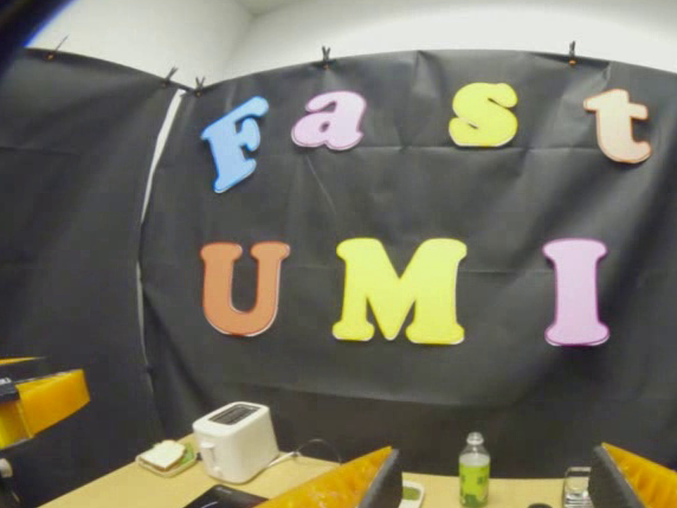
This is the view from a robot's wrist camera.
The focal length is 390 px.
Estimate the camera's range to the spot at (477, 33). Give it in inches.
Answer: 38.2 inches
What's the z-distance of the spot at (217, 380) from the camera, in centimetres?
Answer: 100.3 centimetres
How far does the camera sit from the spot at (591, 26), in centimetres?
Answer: 81.4 centimetres
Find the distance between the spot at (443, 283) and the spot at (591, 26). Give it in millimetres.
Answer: 1048 millimetres
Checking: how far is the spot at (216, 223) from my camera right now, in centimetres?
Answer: 110.0 centimetres
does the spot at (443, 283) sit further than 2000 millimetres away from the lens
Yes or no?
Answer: no
